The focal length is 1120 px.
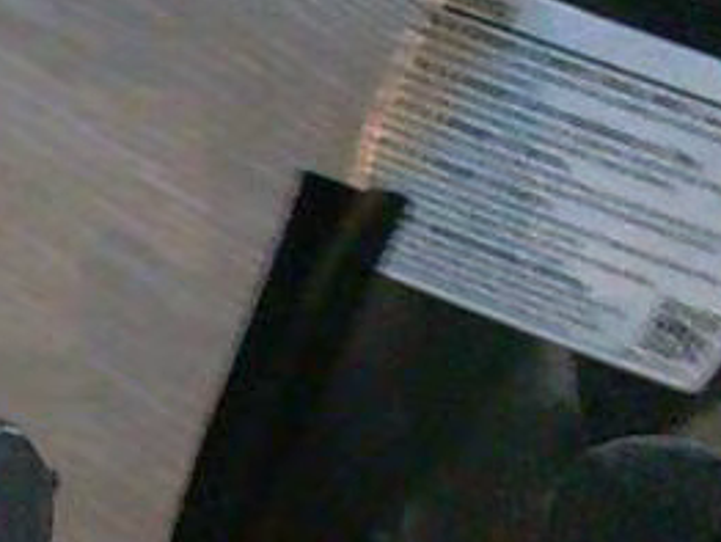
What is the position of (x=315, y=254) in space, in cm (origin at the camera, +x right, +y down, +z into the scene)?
(-0.8, -0.3, 19.5)

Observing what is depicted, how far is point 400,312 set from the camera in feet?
0.657

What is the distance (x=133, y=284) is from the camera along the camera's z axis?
7.94 inches

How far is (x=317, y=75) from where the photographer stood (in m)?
0.172

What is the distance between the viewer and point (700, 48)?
0.546ft

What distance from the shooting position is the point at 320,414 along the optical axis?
0.217 metres

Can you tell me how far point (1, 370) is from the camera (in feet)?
0.731

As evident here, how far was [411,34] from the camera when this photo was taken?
167 mm

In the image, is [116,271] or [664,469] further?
[116,271]

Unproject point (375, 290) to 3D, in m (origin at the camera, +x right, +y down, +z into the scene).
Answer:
(0.002, 0.004, 0.199)

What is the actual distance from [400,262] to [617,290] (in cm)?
3.6

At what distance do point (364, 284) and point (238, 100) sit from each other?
41 mm

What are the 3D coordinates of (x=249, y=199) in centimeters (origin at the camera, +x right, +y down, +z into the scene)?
(-1.9, -1.2, 18.8)

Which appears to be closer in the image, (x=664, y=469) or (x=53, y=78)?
(x=664, y=469)

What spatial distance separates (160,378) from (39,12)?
71 millimetres

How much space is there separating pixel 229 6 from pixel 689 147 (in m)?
0.071

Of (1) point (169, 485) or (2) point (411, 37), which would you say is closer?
(2) point (411, 37)

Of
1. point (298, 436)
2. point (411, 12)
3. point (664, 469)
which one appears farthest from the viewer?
point (298, 436)

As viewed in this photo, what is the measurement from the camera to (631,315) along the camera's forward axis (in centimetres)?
19.2

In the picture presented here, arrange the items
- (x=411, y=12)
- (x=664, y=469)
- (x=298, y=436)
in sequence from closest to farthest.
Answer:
(x=664, y=469), (x=411, y=12), (x=298, y=436)

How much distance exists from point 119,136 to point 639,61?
8.1cm

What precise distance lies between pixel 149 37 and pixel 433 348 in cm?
7.3

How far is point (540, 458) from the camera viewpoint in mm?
212
